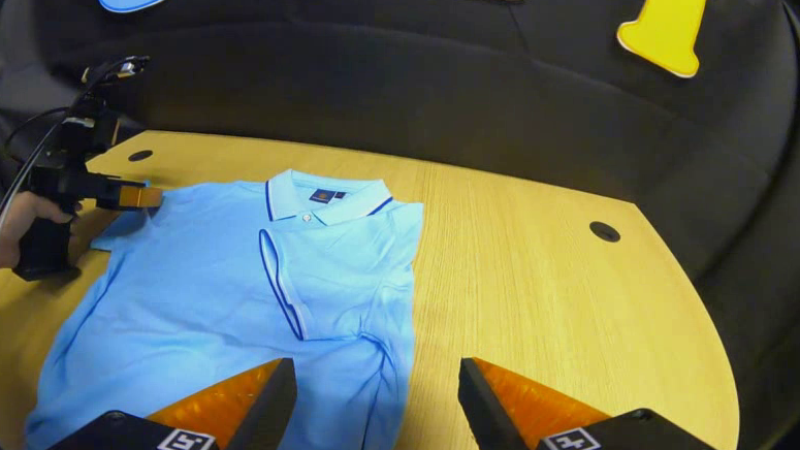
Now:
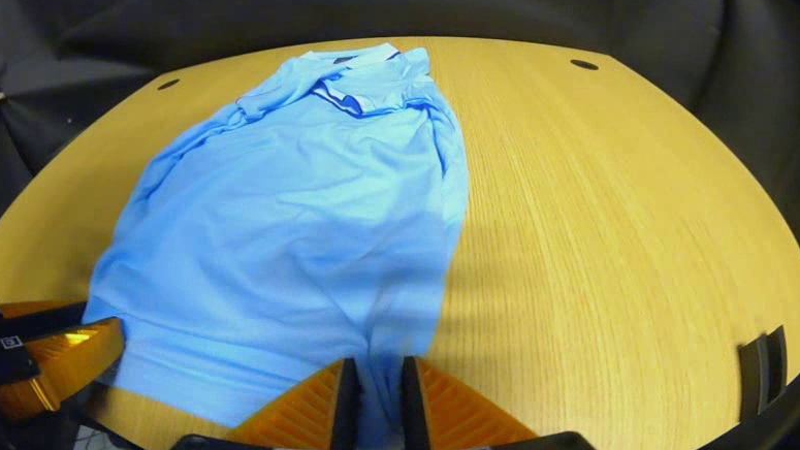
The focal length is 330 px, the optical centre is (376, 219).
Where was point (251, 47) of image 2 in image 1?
[232, 132]
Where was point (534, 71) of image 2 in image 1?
[540, 254]
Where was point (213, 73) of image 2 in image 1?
[181, 161]
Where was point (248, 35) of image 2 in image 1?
[230, 118]
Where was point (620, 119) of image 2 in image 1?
[617, 354]
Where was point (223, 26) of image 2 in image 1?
[205, 100]
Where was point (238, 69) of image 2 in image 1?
[206, 166]
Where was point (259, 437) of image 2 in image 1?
on the gripper
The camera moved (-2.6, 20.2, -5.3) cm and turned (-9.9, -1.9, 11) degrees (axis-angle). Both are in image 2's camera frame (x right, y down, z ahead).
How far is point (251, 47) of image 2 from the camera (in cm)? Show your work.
Same point in image 1: (232, 132)
Lens distortion: too large to triangulate
Depth ≈ 62.0 cm
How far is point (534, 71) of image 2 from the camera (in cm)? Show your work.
Same point in image 1: (540, 254)
Lens distortion: too large to triangulate
Depth ≈ 41.9 cm
